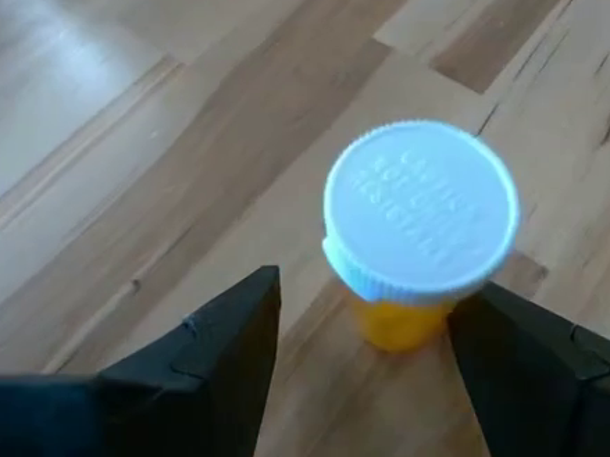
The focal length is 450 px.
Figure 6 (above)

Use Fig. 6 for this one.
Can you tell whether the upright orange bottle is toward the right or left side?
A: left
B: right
B: right
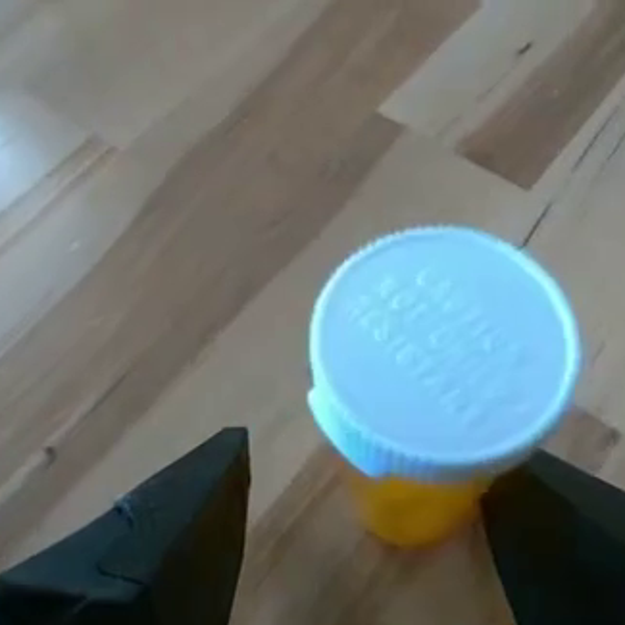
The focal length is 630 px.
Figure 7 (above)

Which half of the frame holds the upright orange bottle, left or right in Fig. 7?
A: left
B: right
B: right
